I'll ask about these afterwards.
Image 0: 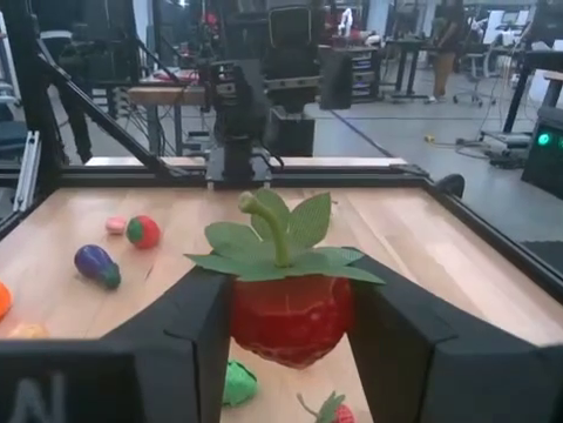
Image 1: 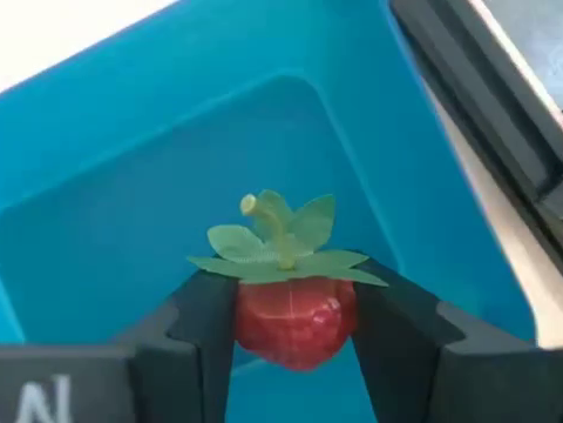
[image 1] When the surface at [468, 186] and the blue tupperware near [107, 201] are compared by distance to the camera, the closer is the surface at [468, 186].
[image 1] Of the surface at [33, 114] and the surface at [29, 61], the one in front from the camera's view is the surface at [33, 114].
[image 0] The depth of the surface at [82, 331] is 36.4 centimetres.
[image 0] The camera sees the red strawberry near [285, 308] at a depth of 8.5 centimetres.
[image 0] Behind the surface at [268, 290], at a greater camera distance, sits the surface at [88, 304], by 31.4 centimetres.
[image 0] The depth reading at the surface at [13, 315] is 37.6 centimetres.
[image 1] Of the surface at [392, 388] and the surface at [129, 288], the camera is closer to the surface at [392, 388].
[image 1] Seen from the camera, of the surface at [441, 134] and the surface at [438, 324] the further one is the surface at [441, 134].
